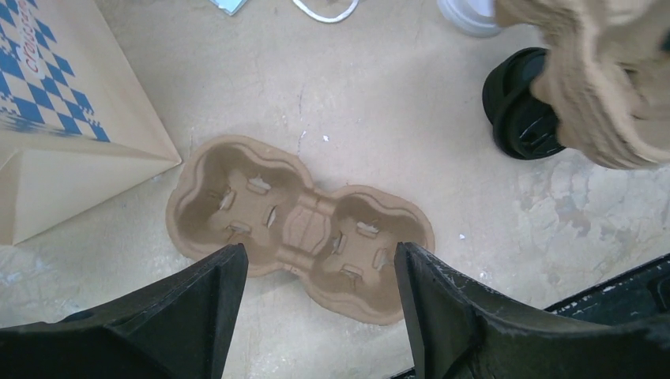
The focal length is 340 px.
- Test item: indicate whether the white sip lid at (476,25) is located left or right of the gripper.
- Confirmed: right.
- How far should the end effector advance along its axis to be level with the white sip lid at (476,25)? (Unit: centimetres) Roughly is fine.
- Approx. 28 centimetres.
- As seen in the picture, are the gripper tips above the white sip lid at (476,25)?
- No.
